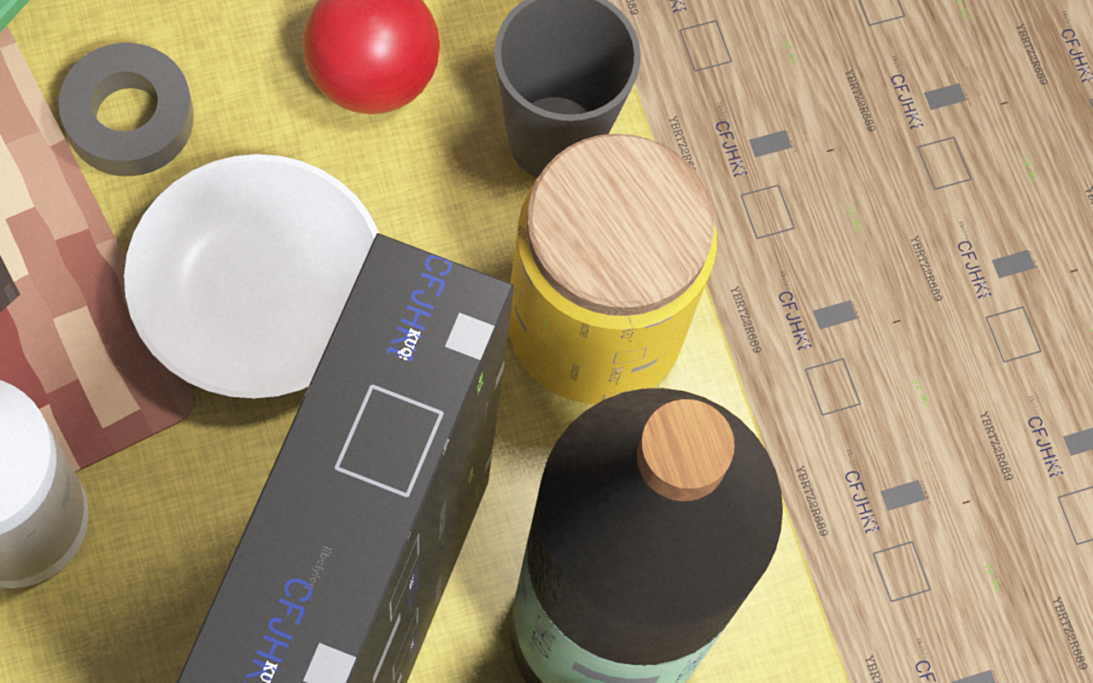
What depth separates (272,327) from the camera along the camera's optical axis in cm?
100.8

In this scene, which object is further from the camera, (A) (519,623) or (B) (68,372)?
(B) (68,372)

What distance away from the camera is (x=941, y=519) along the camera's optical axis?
1989 mm

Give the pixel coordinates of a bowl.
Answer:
(246, 272)

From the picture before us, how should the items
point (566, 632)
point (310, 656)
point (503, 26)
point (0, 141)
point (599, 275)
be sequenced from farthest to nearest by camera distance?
point (0, 141) → point (503, 26) → point (599, 275) → point (566, 632) → point (310, 656)

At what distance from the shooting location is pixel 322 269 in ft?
3.343

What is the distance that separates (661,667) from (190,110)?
0.387m

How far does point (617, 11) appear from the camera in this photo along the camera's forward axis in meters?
0.977

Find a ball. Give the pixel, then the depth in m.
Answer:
(371, 52), 0.997 m

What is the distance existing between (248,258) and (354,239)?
0.173ft

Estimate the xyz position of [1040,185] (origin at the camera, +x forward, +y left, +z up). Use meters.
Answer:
(2.107, -0.492, 0.155)

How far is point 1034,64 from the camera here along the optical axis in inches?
84.68

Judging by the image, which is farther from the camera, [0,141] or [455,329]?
[0,141]

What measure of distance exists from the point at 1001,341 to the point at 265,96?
1.160 meters

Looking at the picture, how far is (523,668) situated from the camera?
95.0 cm

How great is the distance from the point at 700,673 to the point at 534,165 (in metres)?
0.257

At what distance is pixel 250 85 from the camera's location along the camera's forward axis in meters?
1.055

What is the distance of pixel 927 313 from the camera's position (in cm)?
205.5

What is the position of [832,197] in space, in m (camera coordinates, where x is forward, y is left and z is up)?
(2.089, -0.282, 0.142)
